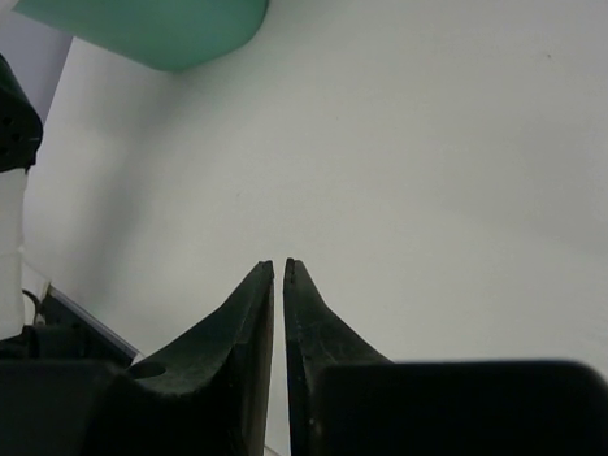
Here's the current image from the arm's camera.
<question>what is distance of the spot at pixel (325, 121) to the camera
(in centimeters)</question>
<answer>44.7 cm</answer>
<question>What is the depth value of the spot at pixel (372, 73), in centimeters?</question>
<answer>42.6 cm</answer>
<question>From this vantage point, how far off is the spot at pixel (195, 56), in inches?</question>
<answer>21.7 in</answer>
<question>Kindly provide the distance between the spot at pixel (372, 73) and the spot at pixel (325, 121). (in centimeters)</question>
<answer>5.7 cm</answer>
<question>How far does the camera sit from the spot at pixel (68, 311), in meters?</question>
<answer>0.619 m</answer>
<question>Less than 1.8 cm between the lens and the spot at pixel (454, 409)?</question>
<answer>no</answer>
